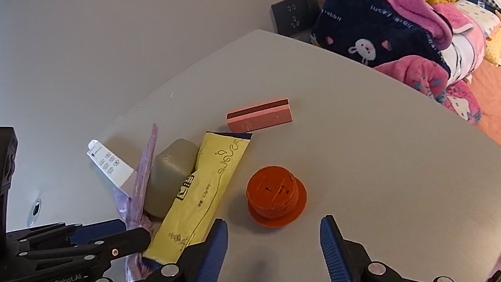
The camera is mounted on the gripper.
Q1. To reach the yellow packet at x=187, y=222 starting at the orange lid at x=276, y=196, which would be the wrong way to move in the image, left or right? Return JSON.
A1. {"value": "right"}

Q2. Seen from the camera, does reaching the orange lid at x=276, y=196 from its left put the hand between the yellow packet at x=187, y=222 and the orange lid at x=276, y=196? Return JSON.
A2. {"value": "yes"}

